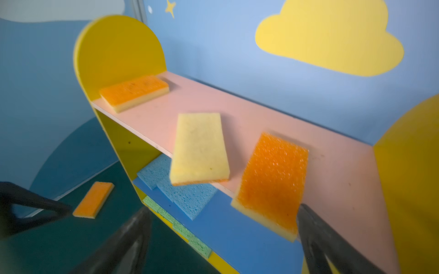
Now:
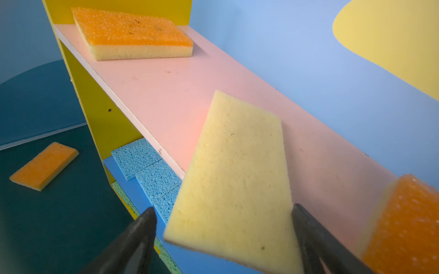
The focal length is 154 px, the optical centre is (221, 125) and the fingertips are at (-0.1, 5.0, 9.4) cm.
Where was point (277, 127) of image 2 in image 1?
[218, 119]
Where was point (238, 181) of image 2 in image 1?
[197, 150]
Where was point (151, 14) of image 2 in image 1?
[140, 76]
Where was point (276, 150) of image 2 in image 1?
[217, 131]
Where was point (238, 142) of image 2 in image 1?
[195, 134]
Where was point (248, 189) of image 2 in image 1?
[203, 152]
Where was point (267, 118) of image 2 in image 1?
[211, 117]
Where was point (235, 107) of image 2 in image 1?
[191, 118]
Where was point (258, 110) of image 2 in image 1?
[205, 114]
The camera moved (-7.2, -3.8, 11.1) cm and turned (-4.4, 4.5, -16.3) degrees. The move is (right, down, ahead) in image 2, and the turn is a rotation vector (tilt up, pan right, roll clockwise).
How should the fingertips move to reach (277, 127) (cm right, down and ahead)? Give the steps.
Same point in image 1: (218, 119)
Lens distortion: small
Without the rotation = (218, 119) rotated by (4.4, -4.5, 16.3) degrees = (209, 105)
Parallax in x = 209 - 277 = -68 px
Pixels from centre = 209 - 221 = -12 px
Depth = (focal length * move right - pixels from centre * move ahead) / parallax = (154 * (-7.2) - (-12) * 11.1) / (-68) = (-1108.8 - (-133.2)) / (-68) = -975.6 / (-68) = 14.3 cm
Right of the camera = (x - centre x) * depth / focal length = (277 - 221) * 14.3 / 154 = 5.2 cm
Down from the camera = (y - centre y) * depth / focal length = (127 - 125) * 14.3 / 154 = 0.2 cm
From the fingertips = (right, down, depth) - fingertips = (5.2, 0.2, 14.3) - (-0.1, 5.0, 9.4) = (5.3, -4.8, 4.9) cm
Would closing now pinch that exact spot? no
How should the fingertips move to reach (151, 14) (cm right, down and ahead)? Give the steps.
Same point in image 1: (140, 76)
Lens distortion: small, but non-square pixels can throw off triangulation
Estimated depth ~ 23.0 cm
Right of the camera ~ -10.4 cm
Down from the camera ~ -15.5 cm
From the fingertips = (right, down, depth) - fingertips = (-10.4, -15.5, 23.0) - (-0.1, 5.0, 9.4) = (-10.3, -20.5, 13.6) cm
Would closing now pinch that exact spot? no
